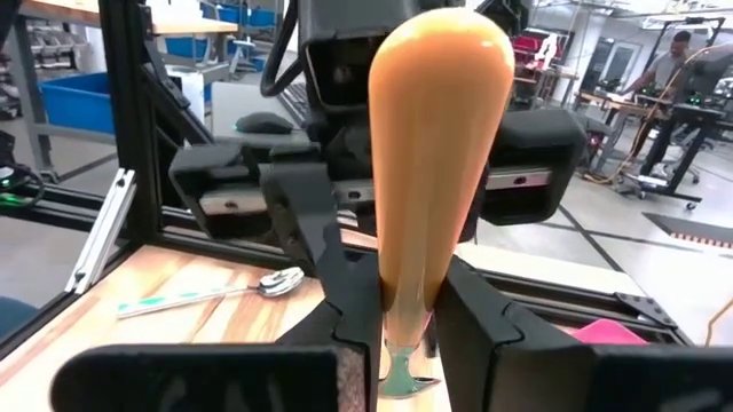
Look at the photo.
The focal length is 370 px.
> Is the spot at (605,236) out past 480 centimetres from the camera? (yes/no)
no
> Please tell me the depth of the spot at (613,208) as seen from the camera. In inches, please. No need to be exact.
It's roughly 135 inches from the lens.
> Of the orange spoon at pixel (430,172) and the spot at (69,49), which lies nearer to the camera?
I'd say the orange spoon at pixel (430,172).
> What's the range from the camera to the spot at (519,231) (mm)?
Roughly 2738 millimetres from the viewpoint.
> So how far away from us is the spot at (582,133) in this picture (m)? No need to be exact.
It's 0.16 metres away.
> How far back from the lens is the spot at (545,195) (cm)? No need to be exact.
Approximately 19 centimetres.
